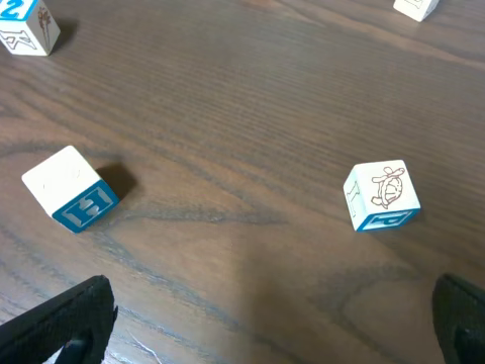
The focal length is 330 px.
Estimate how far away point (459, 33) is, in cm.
28.2
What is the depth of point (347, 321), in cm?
17.2
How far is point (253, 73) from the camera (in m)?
0.25
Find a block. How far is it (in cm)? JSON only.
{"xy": [76, 197], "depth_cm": 16.7}
